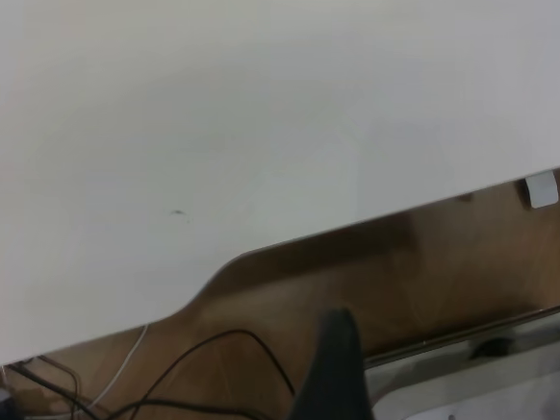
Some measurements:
- pixel (77, 272) observed depth: 13.5 inches
- camera range to pixel (449, 364): 36.1 inches
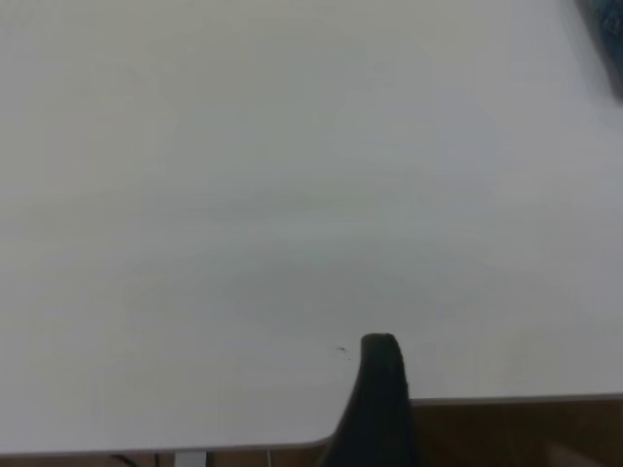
- pixel (138, 51) observed depth: 22.2 inches
- camera range to the pants near (608, 39): 20.4 inches
